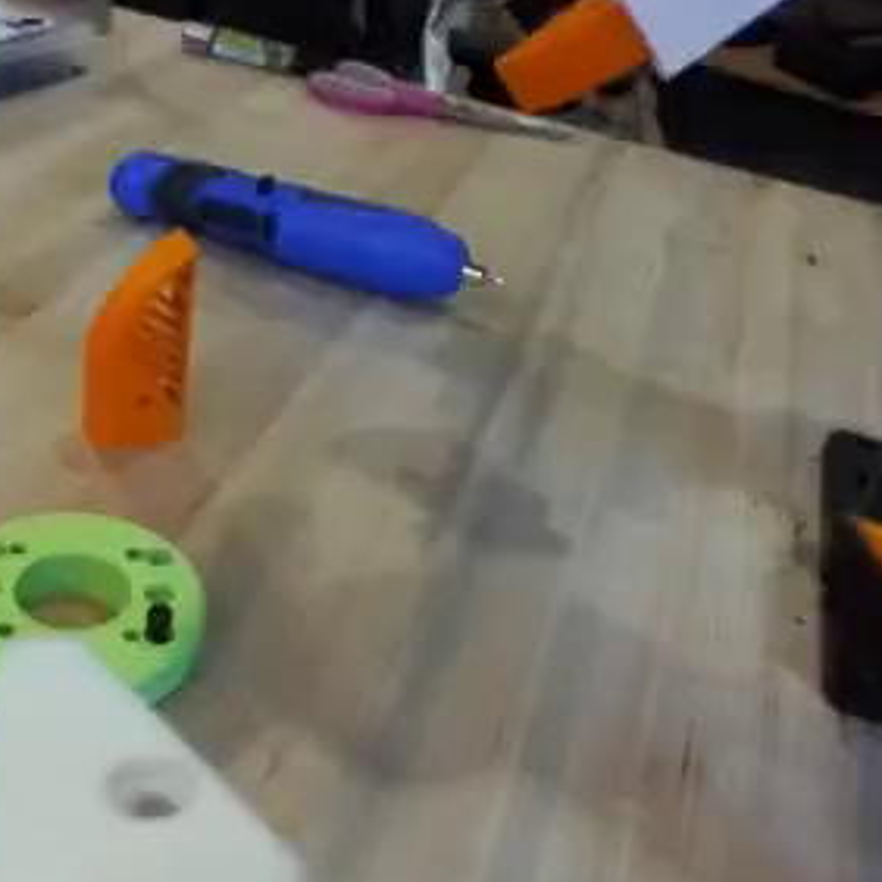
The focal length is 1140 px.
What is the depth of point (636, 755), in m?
0.385
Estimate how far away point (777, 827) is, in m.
0.368
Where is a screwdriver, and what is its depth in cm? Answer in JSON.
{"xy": [373, 248], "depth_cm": 60.4}
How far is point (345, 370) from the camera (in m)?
0.563
